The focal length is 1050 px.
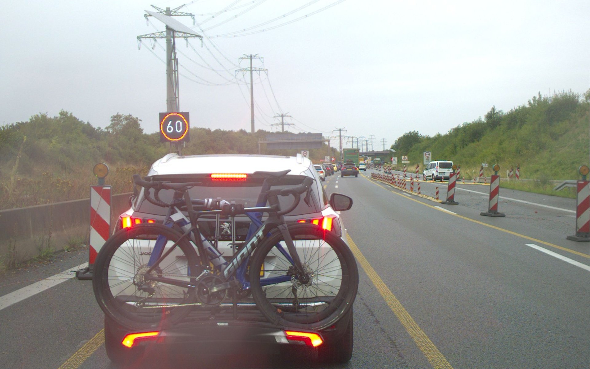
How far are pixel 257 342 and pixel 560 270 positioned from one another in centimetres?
949

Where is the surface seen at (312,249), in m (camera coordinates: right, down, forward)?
(0.14, 0.47, 7.15)

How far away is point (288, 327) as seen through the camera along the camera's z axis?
640 centimetres

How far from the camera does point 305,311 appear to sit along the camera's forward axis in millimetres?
6692

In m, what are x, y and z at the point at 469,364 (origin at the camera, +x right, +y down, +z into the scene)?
(1.34, 1.38, 7.99)

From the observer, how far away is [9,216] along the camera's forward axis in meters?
14.9

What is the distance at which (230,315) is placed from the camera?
6.73 m

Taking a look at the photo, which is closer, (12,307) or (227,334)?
(227,334)

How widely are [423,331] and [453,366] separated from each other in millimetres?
1730

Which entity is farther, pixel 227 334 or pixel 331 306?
pixel 331 306

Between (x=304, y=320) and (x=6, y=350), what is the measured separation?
10.5ft

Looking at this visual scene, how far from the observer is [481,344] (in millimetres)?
8801

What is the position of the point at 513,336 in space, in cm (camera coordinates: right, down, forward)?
(196, 137, 933)

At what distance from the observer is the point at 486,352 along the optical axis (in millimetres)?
8596

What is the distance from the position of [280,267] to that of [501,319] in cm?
403

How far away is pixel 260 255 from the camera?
6.54 metres

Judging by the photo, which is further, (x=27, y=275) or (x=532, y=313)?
(x=27, y=275)

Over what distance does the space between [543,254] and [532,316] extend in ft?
25.1

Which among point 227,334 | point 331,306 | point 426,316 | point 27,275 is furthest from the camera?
point 27,275

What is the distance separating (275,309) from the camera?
6.52 meters

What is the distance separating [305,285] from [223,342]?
2.09ft

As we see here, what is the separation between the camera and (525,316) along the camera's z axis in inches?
416

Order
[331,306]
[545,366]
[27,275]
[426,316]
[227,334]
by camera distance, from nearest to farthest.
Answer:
[227,334]
[331,306]
[545,366]
[426,316]
[27,275]
